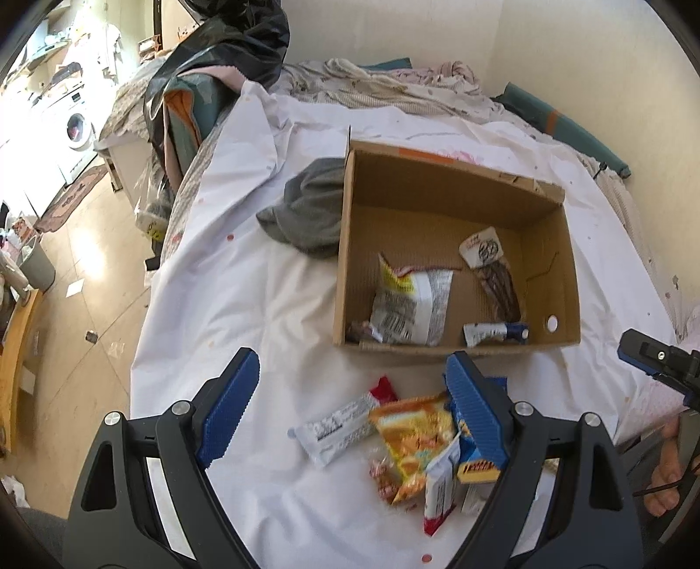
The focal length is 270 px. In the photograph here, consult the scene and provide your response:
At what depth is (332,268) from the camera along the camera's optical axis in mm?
341

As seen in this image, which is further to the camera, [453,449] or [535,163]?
[535,163]

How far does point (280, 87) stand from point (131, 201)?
0.637m

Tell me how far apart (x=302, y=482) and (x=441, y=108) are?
3.391ft

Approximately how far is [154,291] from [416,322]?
31.1 cm

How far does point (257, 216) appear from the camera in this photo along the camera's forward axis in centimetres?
35.7

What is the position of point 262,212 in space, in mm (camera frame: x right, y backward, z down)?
(-125, -354, -96)

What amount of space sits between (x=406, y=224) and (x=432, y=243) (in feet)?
0.137

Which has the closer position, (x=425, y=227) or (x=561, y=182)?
(x=425, y=227)

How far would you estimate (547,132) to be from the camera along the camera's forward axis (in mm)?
955

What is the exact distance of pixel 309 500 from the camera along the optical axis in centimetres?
18.3

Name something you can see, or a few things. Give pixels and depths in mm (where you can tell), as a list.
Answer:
- washing machine (78, 127)
- white bedsheet (245, 280): 318 mm
- cardboard box (565, 280): 260 mm

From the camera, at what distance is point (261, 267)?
0.332 meters

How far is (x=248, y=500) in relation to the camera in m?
0.170

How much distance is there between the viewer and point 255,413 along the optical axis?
22.5cm

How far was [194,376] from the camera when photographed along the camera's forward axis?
0.783ft

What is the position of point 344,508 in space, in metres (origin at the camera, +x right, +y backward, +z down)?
(-0.006, -0.181, 0.207)

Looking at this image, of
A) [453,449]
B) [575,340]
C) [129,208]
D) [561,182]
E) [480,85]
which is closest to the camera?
[453,449]
